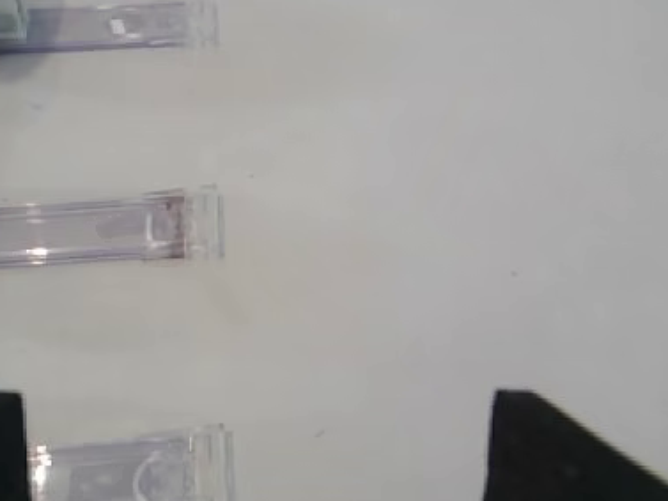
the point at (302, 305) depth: 36.1 centimetres
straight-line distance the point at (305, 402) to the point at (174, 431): 5.1 centimetres
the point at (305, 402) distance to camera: 33.4 centimetres
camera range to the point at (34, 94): 42.9 centimetres
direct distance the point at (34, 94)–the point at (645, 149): 30.2 centimetres
